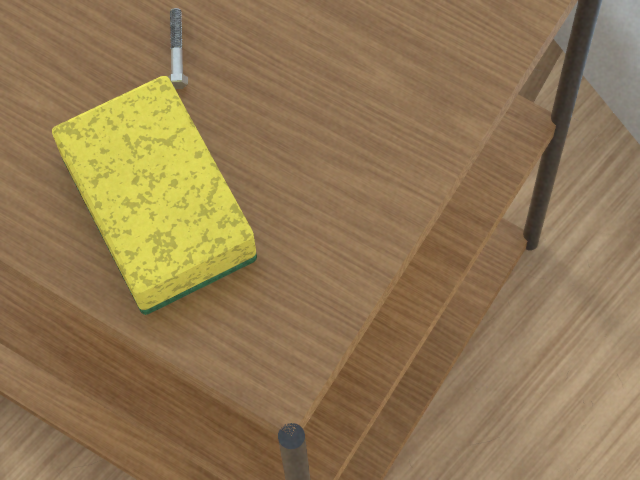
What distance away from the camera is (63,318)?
104.3 centimetres

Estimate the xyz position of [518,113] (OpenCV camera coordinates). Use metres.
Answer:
(0.123, -0.079, 1.084)

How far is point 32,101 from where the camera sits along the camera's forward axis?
2.863ft

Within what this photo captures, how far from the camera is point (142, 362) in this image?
103.2 cm

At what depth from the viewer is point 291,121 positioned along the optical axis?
86.5cm

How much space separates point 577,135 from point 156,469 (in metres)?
0.403

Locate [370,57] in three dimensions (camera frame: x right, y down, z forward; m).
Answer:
(0.025, -0.092, 0.877)

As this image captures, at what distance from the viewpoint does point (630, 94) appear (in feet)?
4.180

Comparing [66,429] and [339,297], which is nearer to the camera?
[339,297]

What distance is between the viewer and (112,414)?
1.228 metres

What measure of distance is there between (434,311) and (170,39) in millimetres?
256

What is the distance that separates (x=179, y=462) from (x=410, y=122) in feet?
1.425

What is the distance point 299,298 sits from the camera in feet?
2.730

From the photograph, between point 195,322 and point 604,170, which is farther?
point 604,170

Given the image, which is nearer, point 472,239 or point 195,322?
point 195,322

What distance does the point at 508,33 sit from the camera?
0.880 m

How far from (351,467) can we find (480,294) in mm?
157
